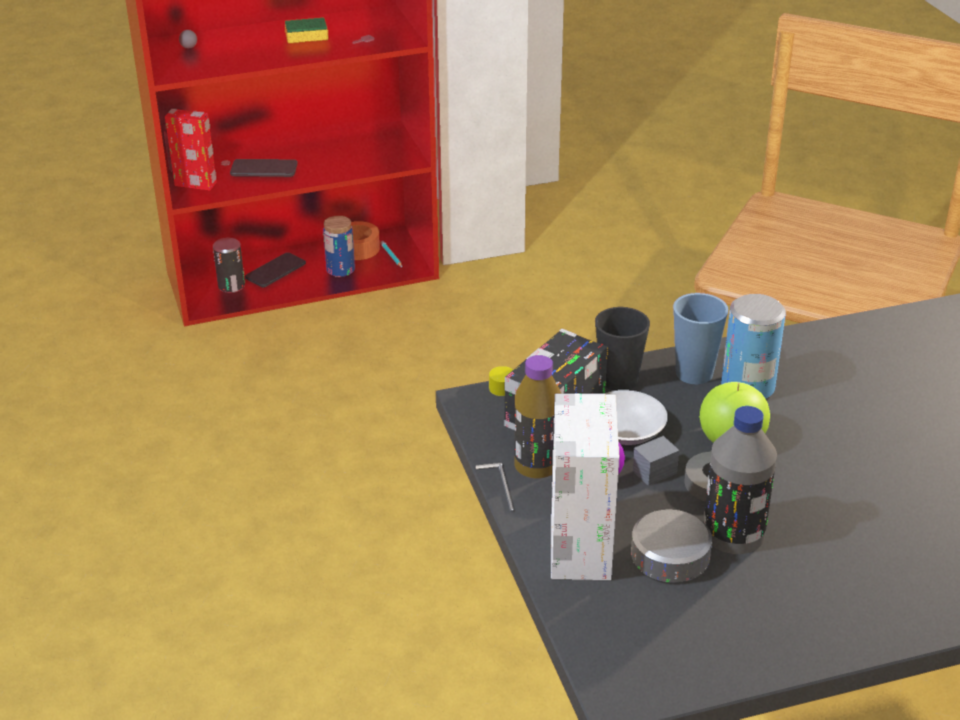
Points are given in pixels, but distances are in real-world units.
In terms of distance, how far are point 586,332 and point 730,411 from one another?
179.3 cm

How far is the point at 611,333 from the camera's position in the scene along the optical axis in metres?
1.857

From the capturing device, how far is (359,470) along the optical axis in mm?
3092

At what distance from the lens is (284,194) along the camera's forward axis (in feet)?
11.194

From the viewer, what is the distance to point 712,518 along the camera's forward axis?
1601 mm

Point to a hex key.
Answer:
[503, 479]

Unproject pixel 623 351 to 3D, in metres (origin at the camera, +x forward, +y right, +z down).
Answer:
(1.804, 0.175, -0.010)

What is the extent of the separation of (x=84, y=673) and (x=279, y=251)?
142.0 centimetres

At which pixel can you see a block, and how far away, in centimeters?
[655, 460], 168.6 centimeters

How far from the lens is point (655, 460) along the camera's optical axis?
66.36 inches

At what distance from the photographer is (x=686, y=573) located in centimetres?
156.4

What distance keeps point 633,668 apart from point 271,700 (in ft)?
4.133

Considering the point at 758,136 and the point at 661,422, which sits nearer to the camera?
the point at 661,422

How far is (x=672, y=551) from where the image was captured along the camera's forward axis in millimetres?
1563

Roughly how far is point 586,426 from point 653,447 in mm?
210

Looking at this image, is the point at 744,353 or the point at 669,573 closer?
the point at 669,573

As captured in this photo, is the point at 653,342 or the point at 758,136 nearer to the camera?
the point at 653,342

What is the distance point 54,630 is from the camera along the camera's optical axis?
8.947ft

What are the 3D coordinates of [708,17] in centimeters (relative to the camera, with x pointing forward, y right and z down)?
(500.0, 77.2, -115.7)
